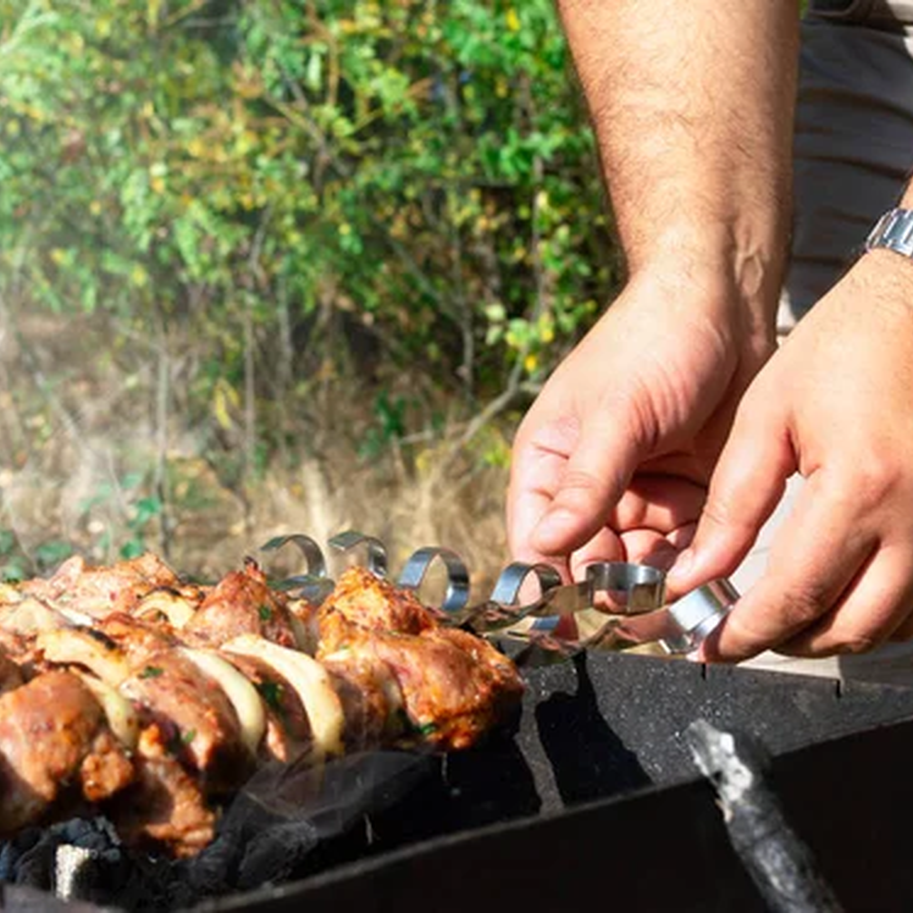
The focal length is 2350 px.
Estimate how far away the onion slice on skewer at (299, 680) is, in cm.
91.7
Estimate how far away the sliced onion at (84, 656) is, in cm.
90.5
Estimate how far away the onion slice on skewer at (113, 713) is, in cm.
86.1
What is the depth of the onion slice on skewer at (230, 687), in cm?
89.3
